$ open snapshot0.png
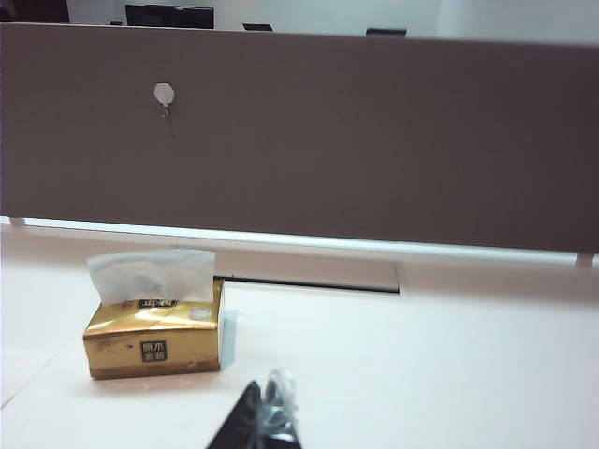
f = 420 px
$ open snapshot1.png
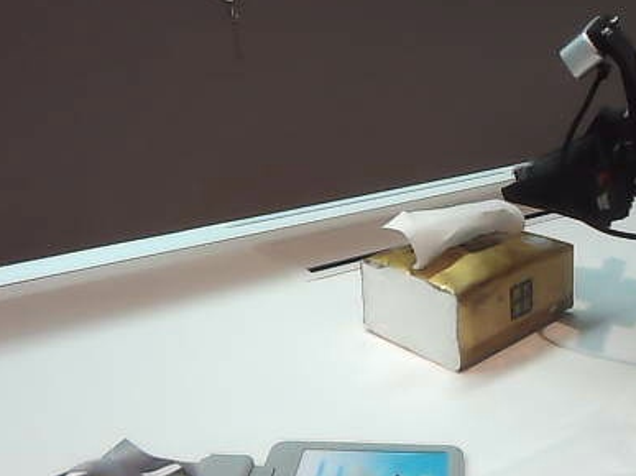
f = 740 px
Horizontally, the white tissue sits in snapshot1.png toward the right.
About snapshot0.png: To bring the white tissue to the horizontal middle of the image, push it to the right.
